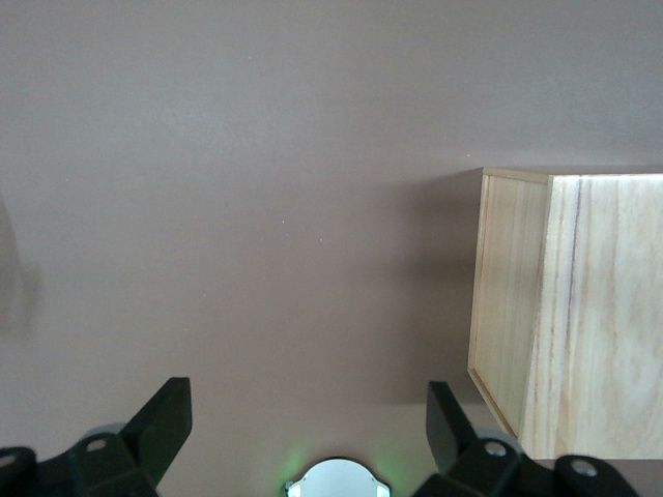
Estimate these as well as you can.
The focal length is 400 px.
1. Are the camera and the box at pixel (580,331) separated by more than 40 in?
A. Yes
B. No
B. No
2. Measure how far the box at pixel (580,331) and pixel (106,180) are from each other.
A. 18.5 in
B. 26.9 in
B. 26.9 in
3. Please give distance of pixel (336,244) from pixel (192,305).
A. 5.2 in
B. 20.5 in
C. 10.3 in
C. 10.3 in
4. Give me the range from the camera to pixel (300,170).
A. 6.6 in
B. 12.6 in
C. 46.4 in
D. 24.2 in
D. 24.2 in
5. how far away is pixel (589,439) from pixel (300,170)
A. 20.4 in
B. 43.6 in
A. 20.4 in
